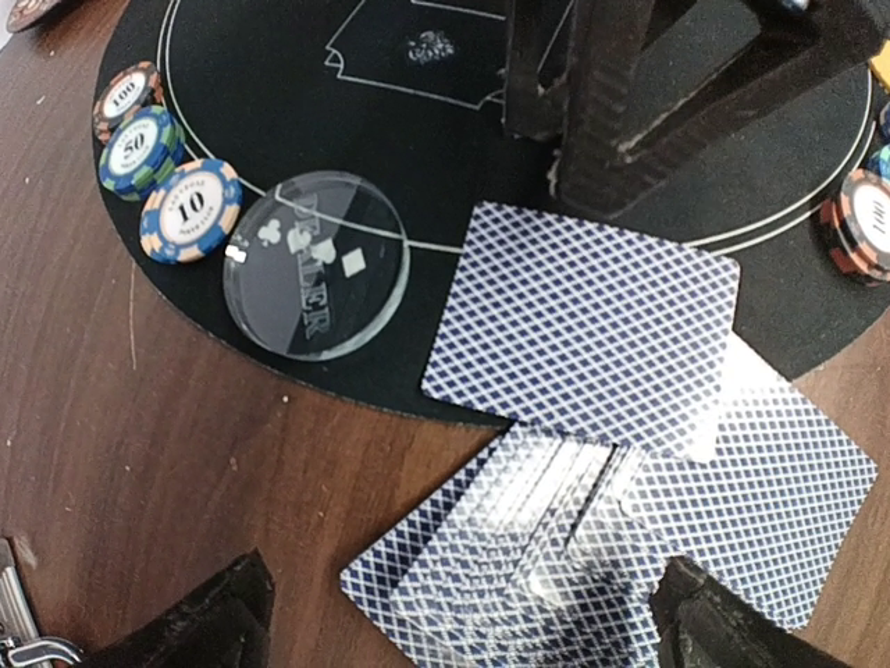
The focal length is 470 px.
Q1. If we only count the gripper's forward direction, how far is the card seen at (581,327) from the fingertips? [cm] Leave out the unit.
A1. 5.8

Q2. gripper cam: up or down to line up with the card seen at (581,327)?
A2. up

Q3. Is the card seen at (581,327) sitting left or right of the fingertips?
A3. right

